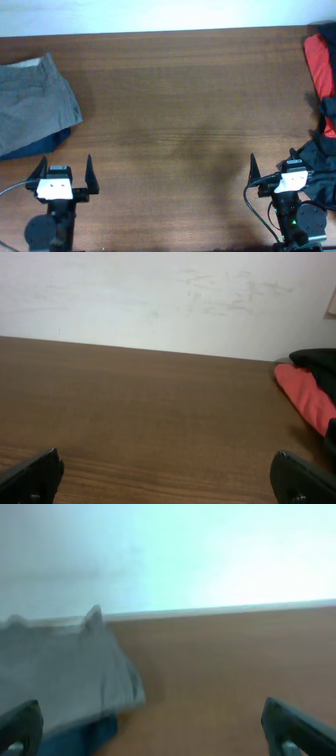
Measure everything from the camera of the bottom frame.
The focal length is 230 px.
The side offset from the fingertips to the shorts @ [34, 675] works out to 0.163 m left.
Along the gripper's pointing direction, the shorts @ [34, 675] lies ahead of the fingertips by 0.178 m.
